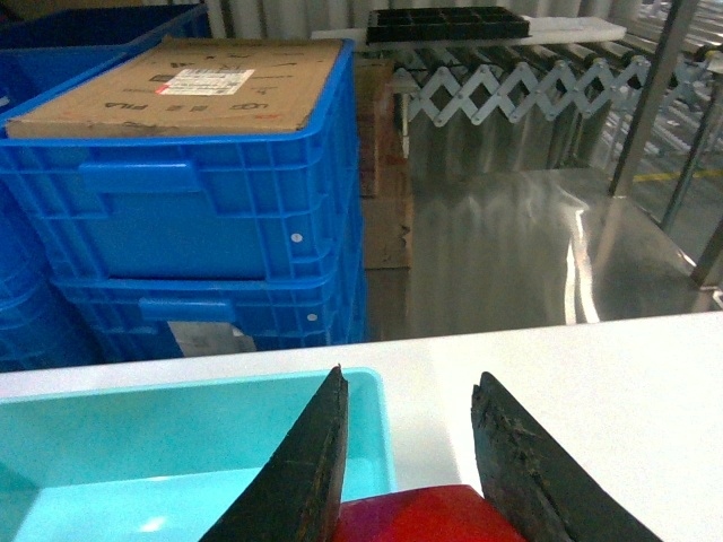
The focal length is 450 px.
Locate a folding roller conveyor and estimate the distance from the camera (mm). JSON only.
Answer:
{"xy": [507, 85], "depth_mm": 1252}

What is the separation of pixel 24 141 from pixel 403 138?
973 millimetres

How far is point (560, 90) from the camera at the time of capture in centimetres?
129.3

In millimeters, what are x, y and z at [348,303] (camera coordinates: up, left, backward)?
(-30, 28, -642)

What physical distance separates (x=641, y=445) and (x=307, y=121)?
1.343 feet

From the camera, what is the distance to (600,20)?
1.478 m

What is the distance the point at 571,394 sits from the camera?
0.416 meters

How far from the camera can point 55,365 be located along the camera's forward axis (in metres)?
0.530

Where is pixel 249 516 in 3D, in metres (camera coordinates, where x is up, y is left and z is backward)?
(-0.032, 0.016, -0.062)

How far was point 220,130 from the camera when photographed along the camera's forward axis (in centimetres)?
42.1

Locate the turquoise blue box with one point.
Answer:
(171, 452)

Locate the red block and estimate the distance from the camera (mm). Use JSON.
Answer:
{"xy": [424, 516], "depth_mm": 74}

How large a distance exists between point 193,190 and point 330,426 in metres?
0.372

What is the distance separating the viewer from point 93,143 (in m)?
0.394

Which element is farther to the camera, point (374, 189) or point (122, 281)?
point (374, 189)

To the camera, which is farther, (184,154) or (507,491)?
(184,154)

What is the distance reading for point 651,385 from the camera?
0.421 metres

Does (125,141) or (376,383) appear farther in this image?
(125,141)

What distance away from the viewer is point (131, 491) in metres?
0.353

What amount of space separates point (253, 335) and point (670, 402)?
1.398ft
